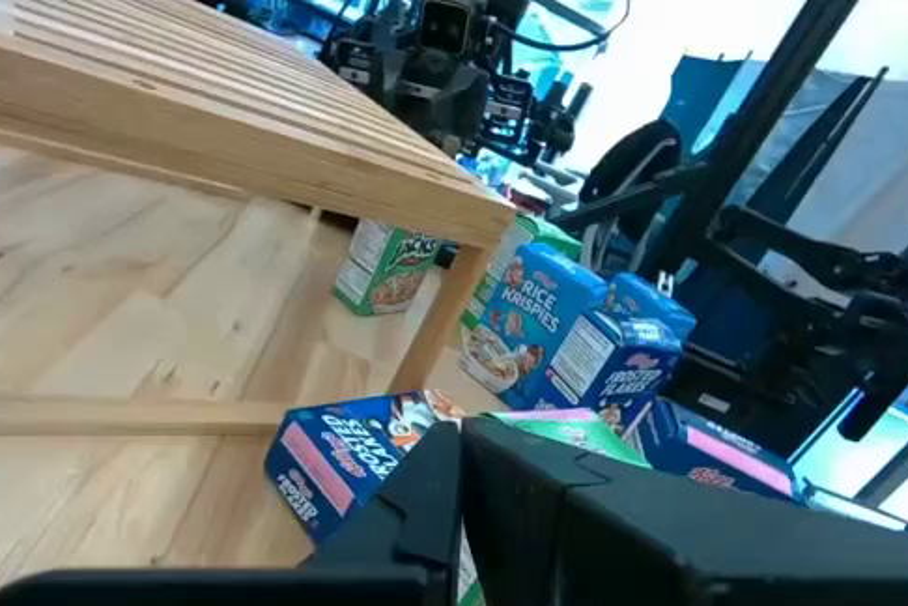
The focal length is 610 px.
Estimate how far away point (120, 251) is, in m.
0.478
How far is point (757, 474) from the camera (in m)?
0.297
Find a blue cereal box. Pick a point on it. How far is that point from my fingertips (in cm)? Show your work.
Where the fingertips would meet: pixel (457, 448), depth ≈ 11.0 cm
Blue cereal box: pixel (552, 288), depth ≈ 49.1 cm
Ahead = object depth - fingertip depth = 49.1 - 11.0 = 38.1 cm
Right of the fingertips ≈ 11.2 cm
Down from the fingertips ≈ -6.3 cm
Straight-line distance = sqrt(ahead^2 + right^2 + down^2) = sqrt(38.1^2 + 11.2^2 + (-6.3)^2) = 40.2 cm
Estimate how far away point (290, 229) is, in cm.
70.3
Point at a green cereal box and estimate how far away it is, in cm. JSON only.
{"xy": [389, 259], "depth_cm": 55.4}
